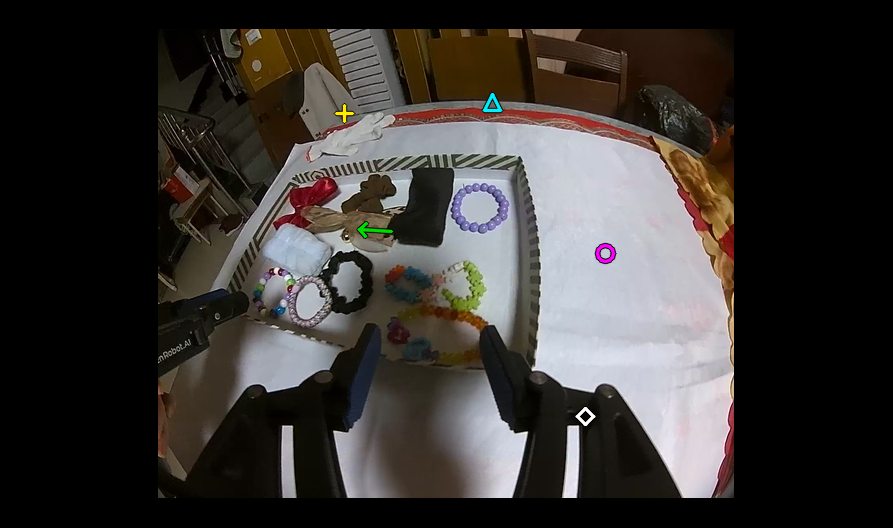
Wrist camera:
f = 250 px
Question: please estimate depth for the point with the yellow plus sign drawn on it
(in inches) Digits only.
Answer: 30.5

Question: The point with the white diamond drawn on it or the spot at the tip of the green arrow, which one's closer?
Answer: point with the white diamond drawn on it

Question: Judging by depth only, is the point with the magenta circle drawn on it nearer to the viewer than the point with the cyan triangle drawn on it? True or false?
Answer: true

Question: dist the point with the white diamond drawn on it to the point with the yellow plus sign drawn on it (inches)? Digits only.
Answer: 41.8

